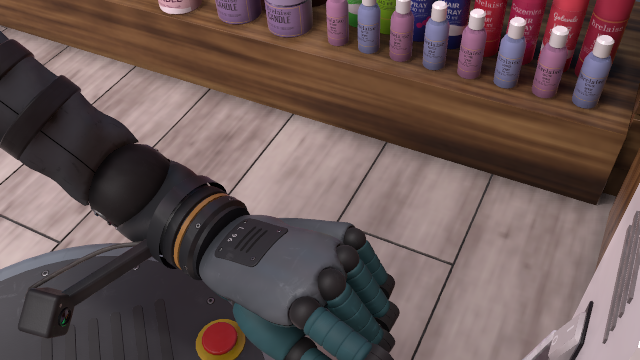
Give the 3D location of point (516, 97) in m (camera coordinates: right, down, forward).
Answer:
(0.295, -0.124, 0.897)

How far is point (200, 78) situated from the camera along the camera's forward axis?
118.4 centimetres

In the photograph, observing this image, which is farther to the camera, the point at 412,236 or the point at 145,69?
the point at 145,69

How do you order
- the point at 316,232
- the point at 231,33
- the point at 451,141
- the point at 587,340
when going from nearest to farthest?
the point at 587,340 < the point at 316,232 < the point at 451,141 < the point at 231,33

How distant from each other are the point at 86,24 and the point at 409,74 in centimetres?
70.6

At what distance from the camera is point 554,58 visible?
0.837 meters

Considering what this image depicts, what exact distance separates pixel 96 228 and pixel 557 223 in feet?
2.381

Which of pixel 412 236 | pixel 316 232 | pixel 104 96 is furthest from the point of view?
pixel 104 96

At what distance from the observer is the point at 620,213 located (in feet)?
2.597

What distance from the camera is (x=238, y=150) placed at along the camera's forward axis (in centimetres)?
106.8

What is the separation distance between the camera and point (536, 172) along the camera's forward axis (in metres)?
0.949

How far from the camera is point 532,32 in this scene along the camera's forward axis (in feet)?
2.958

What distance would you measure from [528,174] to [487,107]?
13.9 cm

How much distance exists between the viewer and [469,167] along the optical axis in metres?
1.010

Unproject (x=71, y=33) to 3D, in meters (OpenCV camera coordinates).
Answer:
(-0.534, -0.315, 1.286)

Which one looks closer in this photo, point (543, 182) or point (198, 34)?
point (543, 182)

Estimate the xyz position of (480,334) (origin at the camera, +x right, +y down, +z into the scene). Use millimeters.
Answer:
(215, 207, 800)

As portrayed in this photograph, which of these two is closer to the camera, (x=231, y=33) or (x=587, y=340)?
(x=587, y=340)

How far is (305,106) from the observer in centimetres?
109.7

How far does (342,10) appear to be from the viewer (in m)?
0.960

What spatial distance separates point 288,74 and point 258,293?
770 millimetres

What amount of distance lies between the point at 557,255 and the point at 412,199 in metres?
0.232

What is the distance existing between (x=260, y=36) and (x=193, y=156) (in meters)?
0.242
